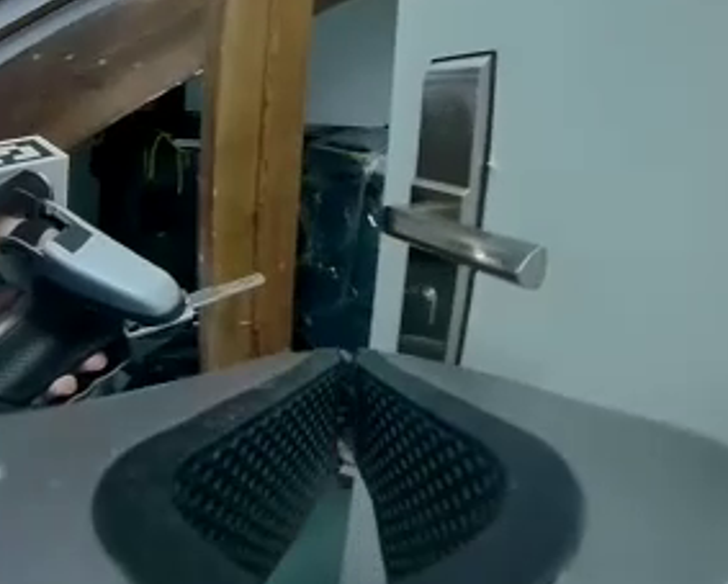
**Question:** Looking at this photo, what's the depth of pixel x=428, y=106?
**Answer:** 286 millimeters

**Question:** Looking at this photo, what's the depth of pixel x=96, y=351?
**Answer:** 207 millimeters

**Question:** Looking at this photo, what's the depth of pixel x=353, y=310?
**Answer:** 1182 millimeters

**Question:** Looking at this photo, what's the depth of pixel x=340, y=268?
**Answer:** 1159 millimeters

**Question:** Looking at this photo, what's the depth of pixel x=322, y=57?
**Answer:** 1595 millimeters

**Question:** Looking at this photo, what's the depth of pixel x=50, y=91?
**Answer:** 500 millimeters

